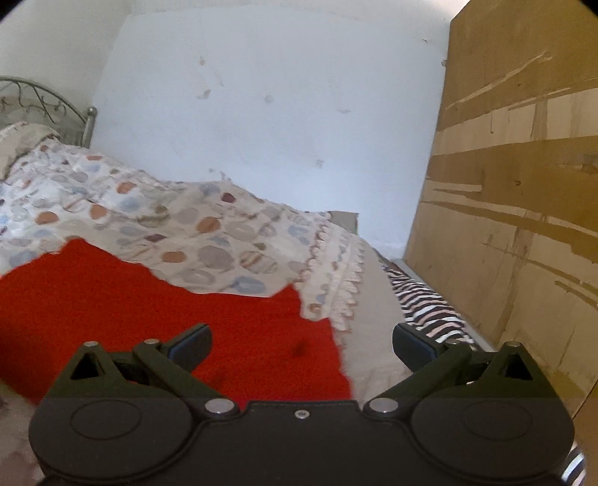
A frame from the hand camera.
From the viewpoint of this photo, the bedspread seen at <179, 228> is 59.0 centimetres away.
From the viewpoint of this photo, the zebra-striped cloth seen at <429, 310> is 57.6 centimetres away.
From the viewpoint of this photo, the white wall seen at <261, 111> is 139.8 centimetres away.
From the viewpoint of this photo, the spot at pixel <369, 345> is 36.0 centimetres away.
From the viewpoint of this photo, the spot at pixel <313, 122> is 140.1 centimetres away.
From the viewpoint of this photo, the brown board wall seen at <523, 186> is 60.8 centimetres away.
